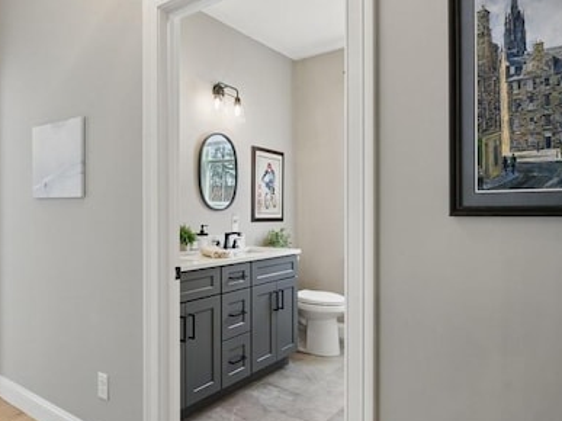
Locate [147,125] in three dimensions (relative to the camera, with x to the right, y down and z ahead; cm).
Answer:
(-60, -38, 187)

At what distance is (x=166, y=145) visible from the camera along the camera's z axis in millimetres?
1853

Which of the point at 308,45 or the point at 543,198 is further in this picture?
the point at 308,45

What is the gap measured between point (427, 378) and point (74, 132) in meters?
1.97

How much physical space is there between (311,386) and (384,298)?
2007 millimetres

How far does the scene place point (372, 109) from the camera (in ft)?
4.28

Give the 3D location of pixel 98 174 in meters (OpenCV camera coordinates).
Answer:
(-0.93, -0.18, 2.11)

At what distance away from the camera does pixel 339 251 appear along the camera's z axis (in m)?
4.14

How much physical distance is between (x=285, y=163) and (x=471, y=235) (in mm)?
3177

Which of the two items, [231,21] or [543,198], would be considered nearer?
[543,198]

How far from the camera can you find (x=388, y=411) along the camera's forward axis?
1.30m

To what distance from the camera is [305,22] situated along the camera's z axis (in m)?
3.57

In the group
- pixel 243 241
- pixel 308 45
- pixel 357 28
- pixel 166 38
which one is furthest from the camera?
pixel 308 45

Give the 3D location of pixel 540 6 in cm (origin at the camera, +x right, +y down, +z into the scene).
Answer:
(59, -47, 109)

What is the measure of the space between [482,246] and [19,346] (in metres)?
2.67

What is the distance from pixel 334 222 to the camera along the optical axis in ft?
13.8

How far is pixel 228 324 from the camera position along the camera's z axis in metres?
2.74

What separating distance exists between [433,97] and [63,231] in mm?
1974

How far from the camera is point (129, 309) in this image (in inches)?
77.4

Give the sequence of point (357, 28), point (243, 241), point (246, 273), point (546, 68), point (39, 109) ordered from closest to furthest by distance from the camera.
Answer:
point (546, 68) < point (357, 28) < point (39, 109) < point (246, 273) < point (243, 241)

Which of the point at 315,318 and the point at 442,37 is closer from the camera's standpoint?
the point at 442,37

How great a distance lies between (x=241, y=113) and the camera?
3696 millimetres

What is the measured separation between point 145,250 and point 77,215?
1.98ft
